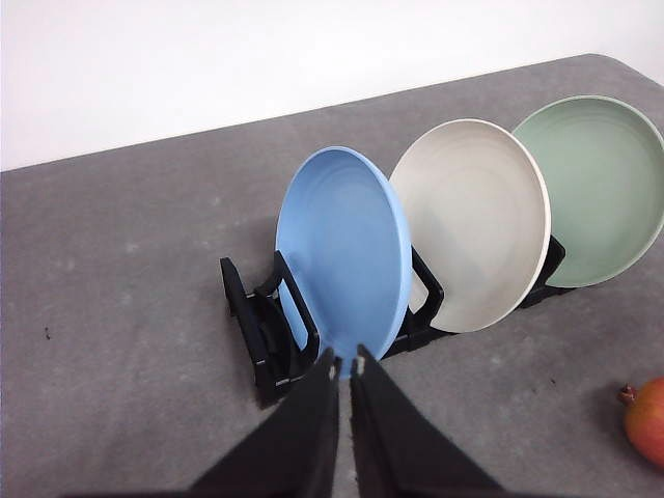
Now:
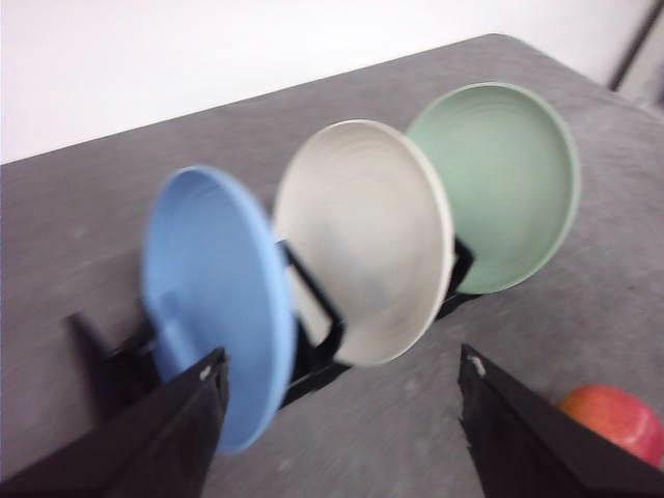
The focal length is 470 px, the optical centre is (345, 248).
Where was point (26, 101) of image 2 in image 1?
[182, 88]
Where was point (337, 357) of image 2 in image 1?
[433, 323]
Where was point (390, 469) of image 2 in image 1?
[473, 425]
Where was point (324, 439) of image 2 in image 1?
[415, 392]
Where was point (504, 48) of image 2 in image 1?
[603, 68]
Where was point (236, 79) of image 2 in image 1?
[349, 82]
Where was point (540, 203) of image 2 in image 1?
[634, 208]
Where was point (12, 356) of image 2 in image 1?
[166, 291]
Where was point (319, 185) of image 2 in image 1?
[427, 175]
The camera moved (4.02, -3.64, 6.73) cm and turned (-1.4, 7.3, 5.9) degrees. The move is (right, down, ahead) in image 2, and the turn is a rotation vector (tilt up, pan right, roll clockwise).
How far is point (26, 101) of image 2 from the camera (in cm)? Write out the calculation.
In image 1: (182, 88)
Lens distortion: small
Without the rotation = (182, 88) rotated by (1.4, -7.3, -5.9) degrees = (92, 87)
Shift in x = 92 - 26 = 66 px
Pixels from centre = 92 - 345 = -253 px
Depth = (focal length * move right - pixels from centre * move ahead) / shift = (470 * 4.02 - (-253) * 6.73) / 66 = (1889.4 - (-1702.69)) / 66 = 3592.09 / 66 = 54.4 cm
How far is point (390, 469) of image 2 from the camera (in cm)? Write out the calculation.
In image 1: (473, 425)
Lens distortion: small
Without the rotation = (473, 425) rotated by (1.4, -7.3, -5.9) degrees = (426, 397)
Shift in y = 397 - 469 = -72 px
Pixels from centre = 397 - 248 = 149 px
Depth = (focal length * move down - pixels from centre * move ahead) / shift = (470 * (-3.64) - 149 * 6.73) / (-72) = (-1710.8 - 1002.77) / (-72) = -2713.57 / (-72) = 37.7 cm
